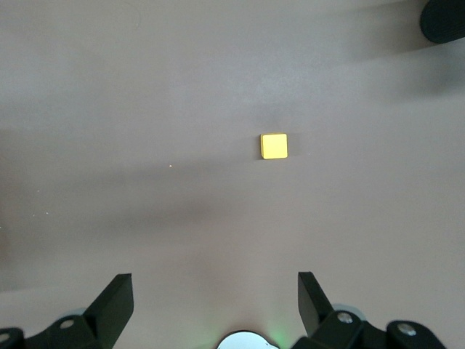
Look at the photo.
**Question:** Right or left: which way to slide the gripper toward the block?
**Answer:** Going by the photo, right.

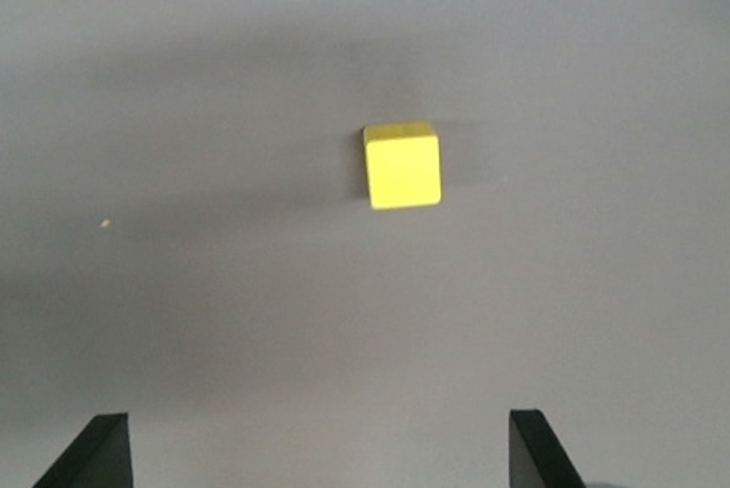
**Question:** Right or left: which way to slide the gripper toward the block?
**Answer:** Going by the photo, right.

